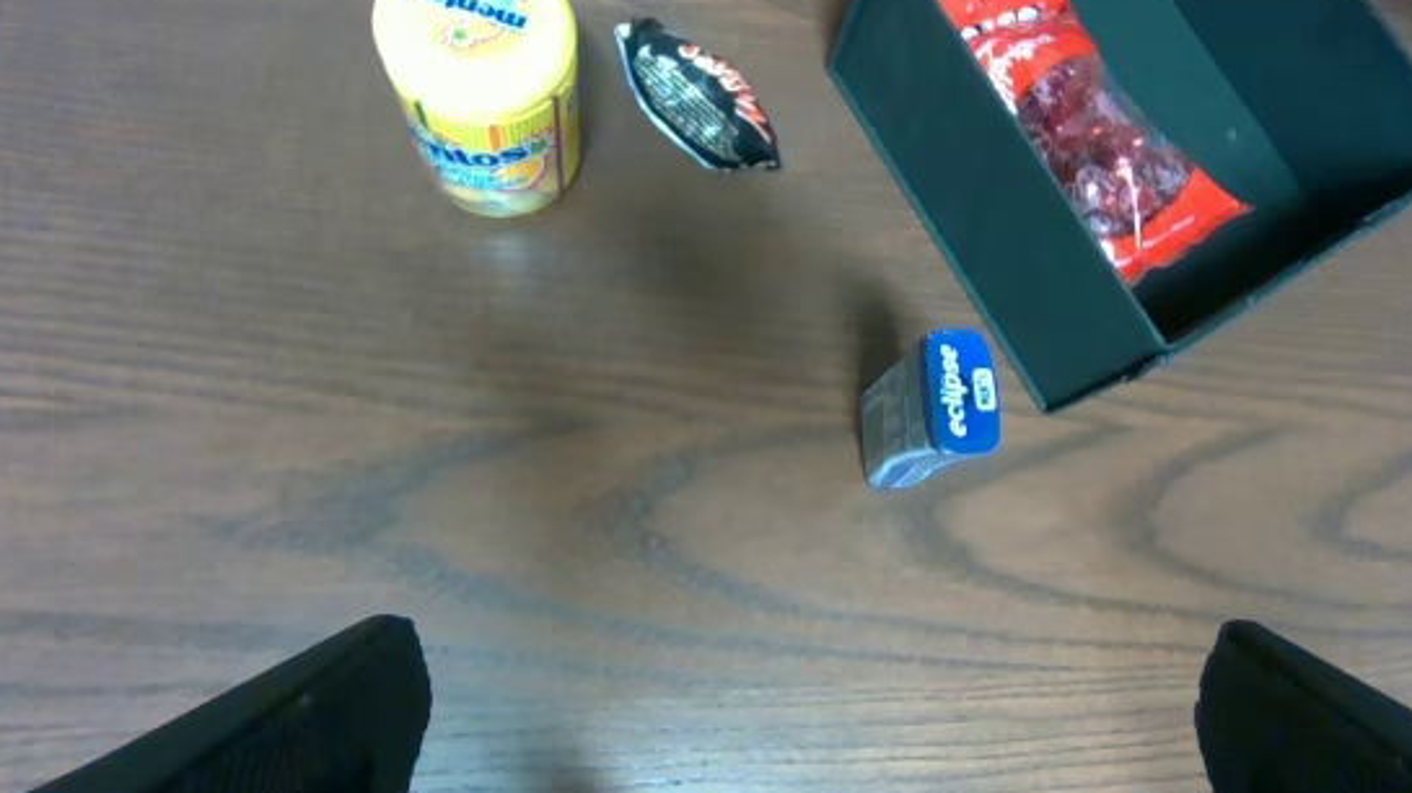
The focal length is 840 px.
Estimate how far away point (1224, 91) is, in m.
0.421
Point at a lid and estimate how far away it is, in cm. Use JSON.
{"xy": [475, 24], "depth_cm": 23.8}
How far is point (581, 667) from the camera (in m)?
0.283
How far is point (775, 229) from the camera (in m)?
0.344
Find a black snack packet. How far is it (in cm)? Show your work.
Position in the image: (693, 94)
Opposite edges: (618, 38), (778, 162)
Apparent size = √((778 − 618)² + (162 − 38)²) = 202 px
True size ≈ 8.0 cm
Distance = focal length × true size / apparent size = 840 × 8.0 / 202 = 33.3 cm
